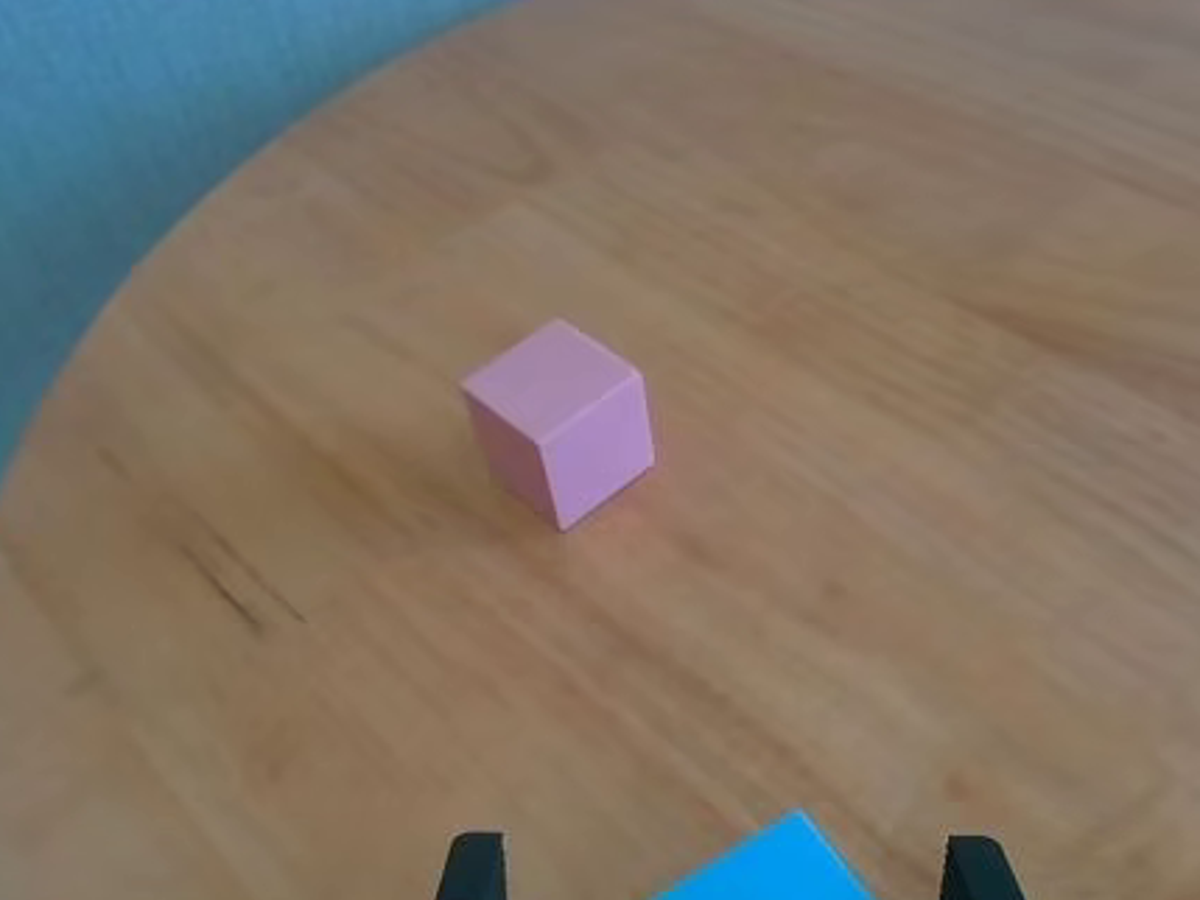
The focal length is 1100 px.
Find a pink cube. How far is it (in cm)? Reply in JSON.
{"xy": [560, 423], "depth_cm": 23.9}
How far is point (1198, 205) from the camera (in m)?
0.31
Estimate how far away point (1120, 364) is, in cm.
27.7
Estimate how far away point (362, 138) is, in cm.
38.2
